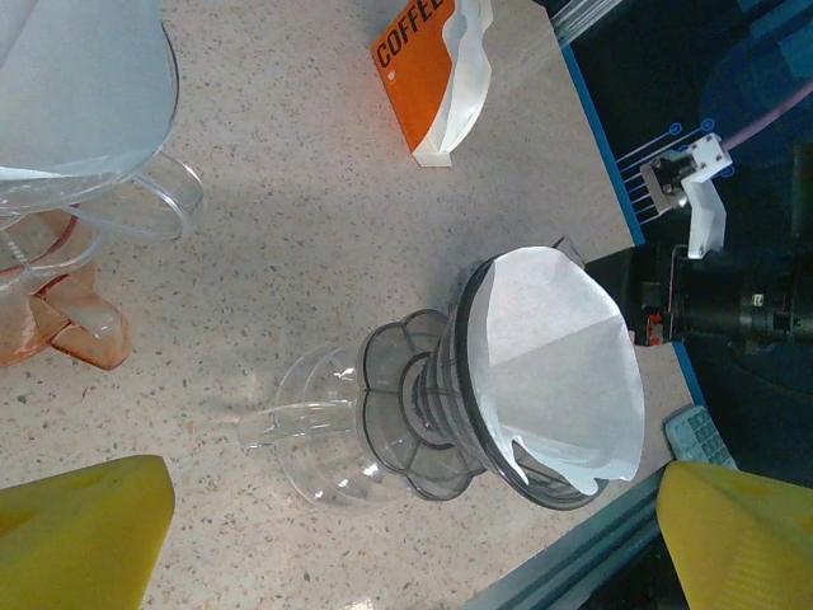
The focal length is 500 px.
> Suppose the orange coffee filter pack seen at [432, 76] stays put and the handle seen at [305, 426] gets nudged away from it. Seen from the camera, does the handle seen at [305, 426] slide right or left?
left
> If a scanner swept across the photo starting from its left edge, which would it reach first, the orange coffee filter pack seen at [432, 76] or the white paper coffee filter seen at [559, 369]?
the orange coffee filter pack
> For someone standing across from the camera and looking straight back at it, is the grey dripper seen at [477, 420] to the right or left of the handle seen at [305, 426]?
left
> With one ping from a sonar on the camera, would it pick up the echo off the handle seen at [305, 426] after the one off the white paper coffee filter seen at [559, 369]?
yes
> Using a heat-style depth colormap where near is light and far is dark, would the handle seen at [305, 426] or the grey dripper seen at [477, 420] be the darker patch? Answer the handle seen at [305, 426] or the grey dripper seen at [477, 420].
the handle
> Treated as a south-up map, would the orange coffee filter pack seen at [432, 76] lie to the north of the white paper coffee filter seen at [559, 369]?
no
